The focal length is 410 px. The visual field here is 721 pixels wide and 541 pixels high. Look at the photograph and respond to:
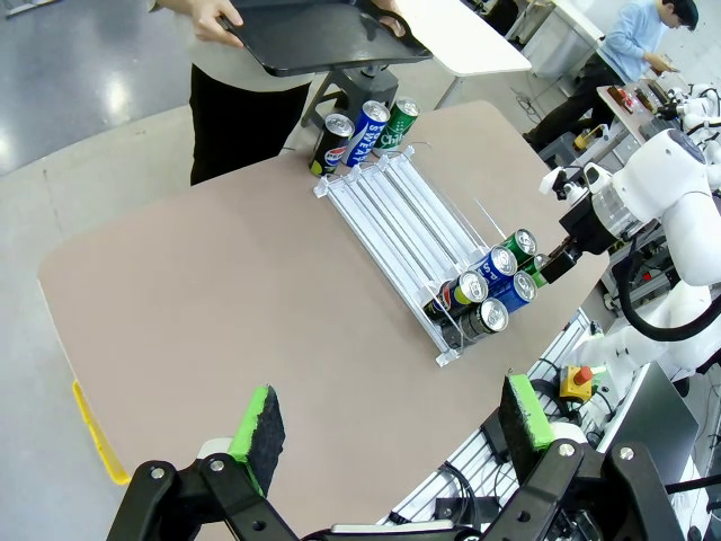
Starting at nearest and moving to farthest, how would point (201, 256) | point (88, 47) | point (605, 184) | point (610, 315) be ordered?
point (605, 184)
point (201, 256)
point (88, 47)
point (610, 315)

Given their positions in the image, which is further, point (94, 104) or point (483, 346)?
point (94, 104)

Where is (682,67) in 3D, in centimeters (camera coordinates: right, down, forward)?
(284.5, -184.4, 242.7)

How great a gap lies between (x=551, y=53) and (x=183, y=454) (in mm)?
4067

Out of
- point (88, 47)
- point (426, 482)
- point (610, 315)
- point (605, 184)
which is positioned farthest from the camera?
point (610, 315)

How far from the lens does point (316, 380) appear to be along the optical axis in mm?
575

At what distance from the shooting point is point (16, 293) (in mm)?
1115

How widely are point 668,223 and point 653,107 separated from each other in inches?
95.90

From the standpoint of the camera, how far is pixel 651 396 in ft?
3.078

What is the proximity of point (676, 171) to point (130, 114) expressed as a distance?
6.705 feet

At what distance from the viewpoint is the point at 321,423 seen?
552mm

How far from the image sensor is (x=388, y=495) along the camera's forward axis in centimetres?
53.7

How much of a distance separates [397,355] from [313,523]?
11.38 inches

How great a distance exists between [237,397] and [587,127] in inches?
95.91

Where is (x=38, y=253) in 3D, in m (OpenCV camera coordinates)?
(-1.221, -0.087, 1.210)

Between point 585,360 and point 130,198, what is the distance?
1.703 m

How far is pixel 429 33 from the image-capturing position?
3.902 feet

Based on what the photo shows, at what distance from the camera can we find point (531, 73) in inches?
131.65

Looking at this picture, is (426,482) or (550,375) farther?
(550,375)

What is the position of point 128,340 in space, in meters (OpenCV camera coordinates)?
(-0.319, 0.090, 0.497)

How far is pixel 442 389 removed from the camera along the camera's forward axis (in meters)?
0.644

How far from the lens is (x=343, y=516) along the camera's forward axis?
0.502 metres

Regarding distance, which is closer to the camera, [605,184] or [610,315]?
[605,184]
